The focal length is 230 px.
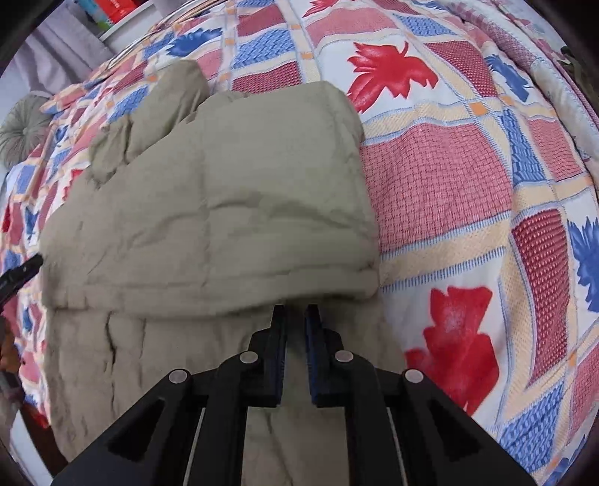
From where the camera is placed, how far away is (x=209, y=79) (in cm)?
25.3

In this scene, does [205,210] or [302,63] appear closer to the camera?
[205,210]

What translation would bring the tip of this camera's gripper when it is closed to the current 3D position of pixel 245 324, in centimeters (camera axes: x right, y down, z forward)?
(-3.0, 0.5, 0.4)

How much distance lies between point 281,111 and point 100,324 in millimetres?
274

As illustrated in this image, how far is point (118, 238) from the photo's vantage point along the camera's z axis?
0.573 feet

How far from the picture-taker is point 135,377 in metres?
0.149

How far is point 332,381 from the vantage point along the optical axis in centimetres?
6.8

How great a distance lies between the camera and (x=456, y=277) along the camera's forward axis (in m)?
0.124

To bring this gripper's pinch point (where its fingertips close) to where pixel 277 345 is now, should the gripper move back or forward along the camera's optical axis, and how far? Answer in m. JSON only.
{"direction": "back", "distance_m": 0.045}

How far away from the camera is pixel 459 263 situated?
4.89 inches

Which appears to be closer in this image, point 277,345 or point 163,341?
point 277,345

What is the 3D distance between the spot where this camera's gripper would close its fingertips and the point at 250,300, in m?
0.028

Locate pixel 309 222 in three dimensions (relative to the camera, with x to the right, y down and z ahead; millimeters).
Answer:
(10, -19, 131)

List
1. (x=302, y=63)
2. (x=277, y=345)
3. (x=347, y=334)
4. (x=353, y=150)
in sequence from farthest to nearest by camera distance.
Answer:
(x=302, y=63) → (x=353, y=150) → (x=347, y=334) → (x=277, y=345)

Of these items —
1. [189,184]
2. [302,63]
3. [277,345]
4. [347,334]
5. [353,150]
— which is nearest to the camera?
[277,345]

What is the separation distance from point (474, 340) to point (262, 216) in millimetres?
162

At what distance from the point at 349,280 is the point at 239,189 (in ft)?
0.297

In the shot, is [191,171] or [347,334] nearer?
[347,334]

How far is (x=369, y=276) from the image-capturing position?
4.56 inches

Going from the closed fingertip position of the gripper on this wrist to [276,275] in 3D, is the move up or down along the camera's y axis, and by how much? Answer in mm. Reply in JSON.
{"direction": "up", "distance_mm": 26}

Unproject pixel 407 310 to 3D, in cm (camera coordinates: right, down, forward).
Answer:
(7.5, 3.6, 13.5)

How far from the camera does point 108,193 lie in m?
0.193

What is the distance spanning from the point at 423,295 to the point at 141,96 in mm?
535

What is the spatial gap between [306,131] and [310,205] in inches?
2.32

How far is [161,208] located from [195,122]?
89 mm

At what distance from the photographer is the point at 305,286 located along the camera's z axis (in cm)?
12.1

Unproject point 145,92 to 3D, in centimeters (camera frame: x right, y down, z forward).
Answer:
(-28.8, -31.9, 29.4)
